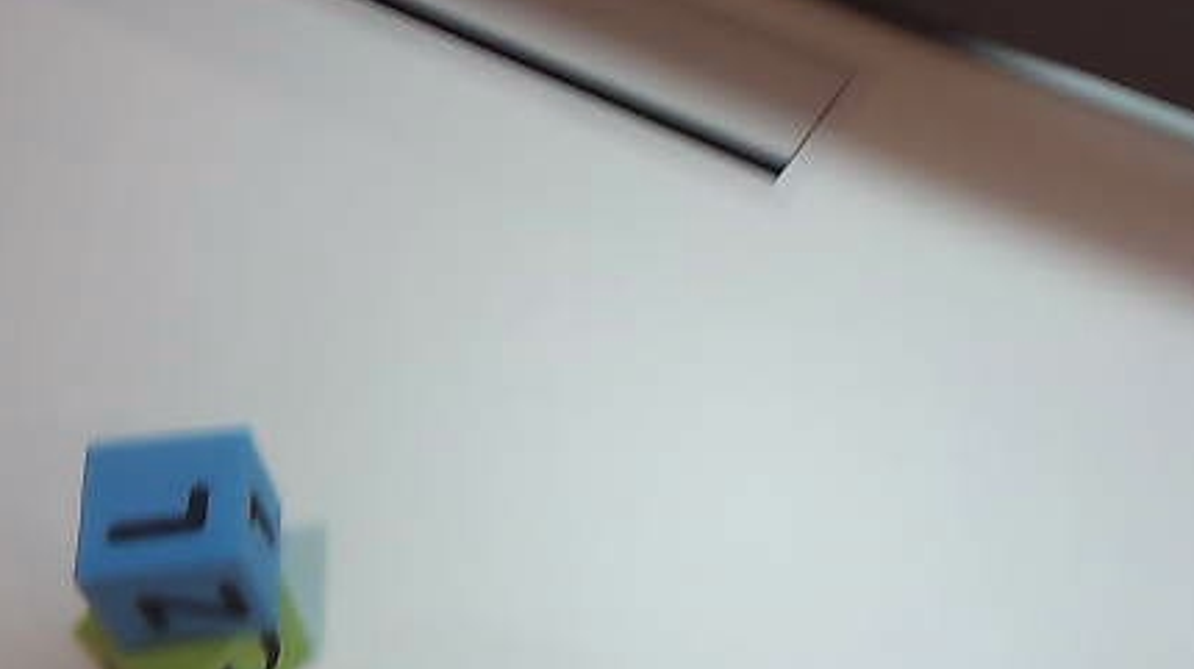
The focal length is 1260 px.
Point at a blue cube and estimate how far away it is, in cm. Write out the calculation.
Location: (179, 534)
Edge pixels: (167, 437), (187, 636)
Size in pixels = √((187 − 167)² + (636 − 437)²) = 200 px
Real size ≈ 6.6 cm
Distance = focal length × real size / size in pixels = 1260 × 6.6 / 200 = 41.6 cm
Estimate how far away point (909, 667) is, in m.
0.49
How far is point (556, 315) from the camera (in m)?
0.58
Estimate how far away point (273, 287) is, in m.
0.58
